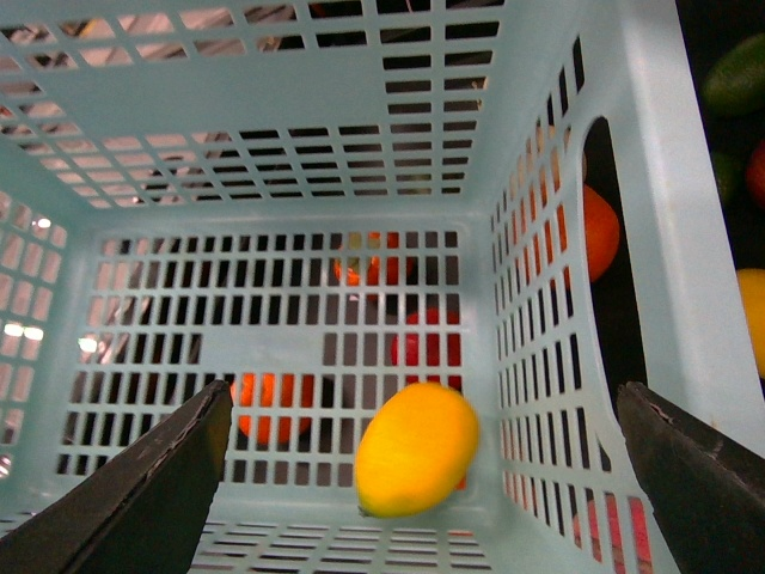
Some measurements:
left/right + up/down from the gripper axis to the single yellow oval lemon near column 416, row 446 1.0 centimetres to the right and 13.7 centimetres down.
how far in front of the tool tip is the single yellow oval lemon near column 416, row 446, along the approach 11.1 centimetres.
